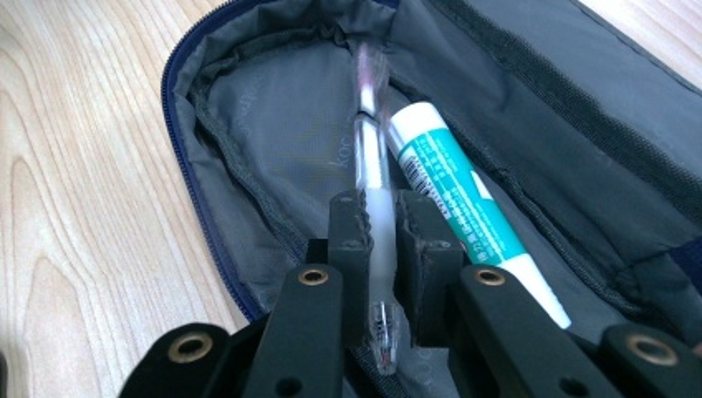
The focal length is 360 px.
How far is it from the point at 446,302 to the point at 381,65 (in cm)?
13.4

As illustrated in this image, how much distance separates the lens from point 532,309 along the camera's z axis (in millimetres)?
60

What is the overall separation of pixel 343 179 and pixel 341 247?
82mm

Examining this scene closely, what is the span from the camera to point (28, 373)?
0.450 feet

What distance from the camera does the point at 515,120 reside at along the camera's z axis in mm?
146

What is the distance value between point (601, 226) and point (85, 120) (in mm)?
243

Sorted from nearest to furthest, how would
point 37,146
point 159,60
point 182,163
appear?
point 182,163
point 37,146
point 159,60

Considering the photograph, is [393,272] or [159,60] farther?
[159,60]

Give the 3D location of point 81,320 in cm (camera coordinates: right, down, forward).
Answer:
(-10.9, 4.9, 14.5)

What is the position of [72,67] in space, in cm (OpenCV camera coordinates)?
(-15.7, -7.4, 20.2)

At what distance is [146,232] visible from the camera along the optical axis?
15.9cm

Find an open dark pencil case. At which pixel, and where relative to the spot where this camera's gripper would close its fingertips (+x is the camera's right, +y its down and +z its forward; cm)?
[274,125], offset (-4.3, -4.0, 5.0)

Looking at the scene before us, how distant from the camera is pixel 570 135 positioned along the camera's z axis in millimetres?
130

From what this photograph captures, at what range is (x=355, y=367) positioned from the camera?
0.097 meters

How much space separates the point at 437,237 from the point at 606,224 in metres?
0.093

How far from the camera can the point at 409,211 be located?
0.294ft

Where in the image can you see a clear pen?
[376, 174]

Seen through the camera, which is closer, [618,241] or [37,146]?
[618,241]

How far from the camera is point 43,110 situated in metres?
0.190
